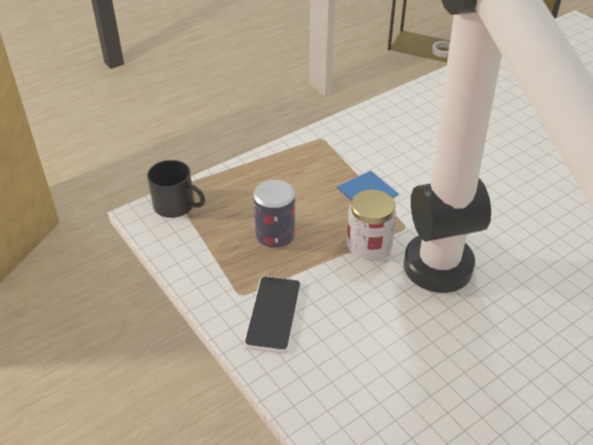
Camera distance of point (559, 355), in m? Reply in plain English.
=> Measured from the camera, point (559, 355) is 1.16m away.
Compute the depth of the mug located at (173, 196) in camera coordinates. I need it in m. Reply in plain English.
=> The depth of the mug located at (173, 196) is 1.35m.
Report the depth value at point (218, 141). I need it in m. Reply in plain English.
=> In camera coordinates, point (218, 141) has a depth of 2.79m.
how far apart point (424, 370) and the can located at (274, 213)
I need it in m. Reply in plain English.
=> The 3D distance between point (424, 370) and the can located at (274, 213) comes to 0.37m.
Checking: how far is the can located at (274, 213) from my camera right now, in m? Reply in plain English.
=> Seen from the camera, the can located at (274, 213) lies at a depth of 1.27m.
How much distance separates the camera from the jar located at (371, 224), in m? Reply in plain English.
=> The picture puts the jar located at (371, 224) at a depth of 1.25m.
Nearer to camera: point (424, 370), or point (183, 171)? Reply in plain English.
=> In this photo, of point (424, 370) and point (183, 171), the one closer to the camera is point (424, 370).
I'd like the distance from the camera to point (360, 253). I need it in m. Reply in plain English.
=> From the lens, point (360, 253) is about 1.30m away.
